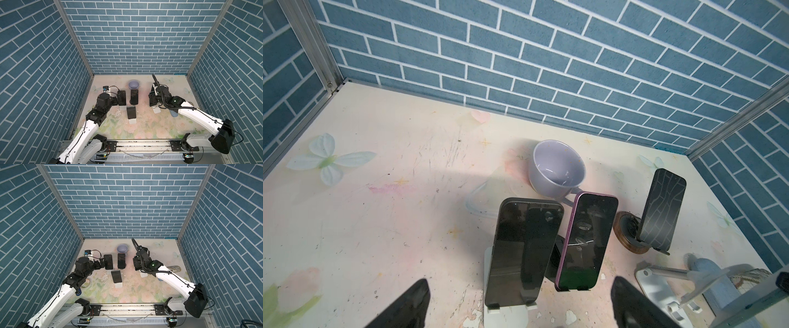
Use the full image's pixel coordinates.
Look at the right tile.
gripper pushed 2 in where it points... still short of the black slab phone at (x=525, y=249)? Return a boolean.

true

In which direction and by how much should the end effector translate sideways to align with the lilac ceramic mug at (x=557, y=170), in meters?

right: 0.097 m

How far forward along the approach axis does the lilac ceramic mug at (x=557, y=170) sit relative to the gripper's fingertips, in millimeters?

337 mm

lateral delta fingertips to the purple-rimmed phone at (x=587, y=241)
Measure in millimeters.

right: 105 mm

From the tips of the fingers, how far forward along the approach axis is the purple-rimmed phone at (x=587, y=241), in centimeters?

14.5 cm

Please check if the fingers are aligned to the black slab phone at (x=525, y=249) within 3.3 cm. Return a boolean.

false

